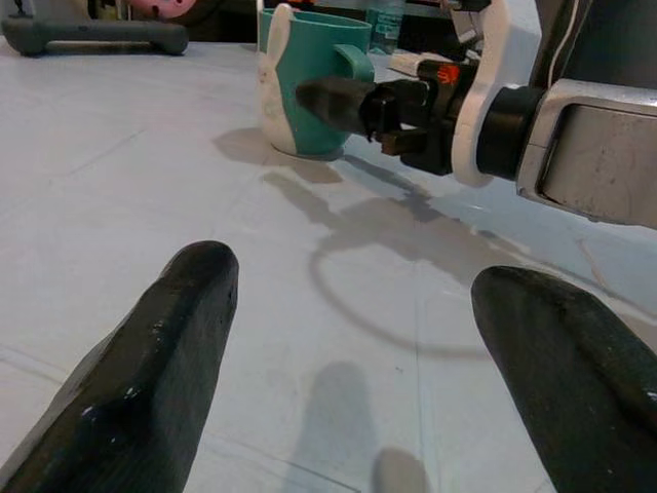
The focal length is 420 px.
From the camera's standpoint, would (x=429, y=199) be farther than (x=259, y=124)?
No

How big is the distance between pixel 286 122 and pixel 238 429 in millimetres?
229

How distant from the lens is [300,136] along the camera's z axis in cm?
31.1

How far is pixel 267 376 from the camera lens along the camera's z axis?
154mm

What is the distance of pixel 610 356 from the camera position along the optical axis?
0.206 feet

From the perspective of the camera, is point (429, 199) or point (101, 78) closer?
point (429, 199)

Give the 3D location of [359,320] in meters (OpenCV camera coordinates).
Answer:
(0.012, 0.033, 0.185)

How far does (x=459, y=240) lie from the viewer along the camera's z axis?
0.829 ft

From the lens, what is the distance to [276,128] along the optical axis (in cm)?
31.7

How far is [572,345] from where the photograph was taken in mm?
68

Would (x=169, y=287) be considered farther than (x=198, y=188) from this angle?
No

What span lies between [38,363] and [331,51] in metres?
0.23

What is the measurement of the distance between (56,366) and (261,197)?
0.15 meters

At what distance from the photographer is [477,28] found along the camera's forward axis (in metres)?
0.22

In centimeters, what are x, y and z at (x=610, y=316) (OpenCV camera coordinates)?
(4.7, 1.2, 7.1)

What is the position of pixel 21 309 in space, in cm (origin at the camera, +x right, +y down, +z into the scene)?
(-12.4, 2.5, 16.5)

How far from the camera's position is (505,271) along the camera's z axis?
0.318ft

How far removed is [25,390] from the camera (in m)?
0.14

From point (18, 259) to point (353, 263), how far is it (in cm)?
15.8

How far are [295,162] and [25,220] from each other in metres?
0.17

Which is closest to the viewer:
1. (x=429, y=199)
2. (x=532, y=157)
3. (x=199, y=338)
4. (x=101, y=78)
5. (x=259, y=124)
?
(x=199, y=338)

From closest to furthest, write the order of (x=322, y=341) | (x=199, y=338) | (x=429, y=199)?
(x=199, y=338) → (x=322, y=341) → (x=429, y=199)

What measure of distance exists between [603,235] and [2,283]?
1.140 ft
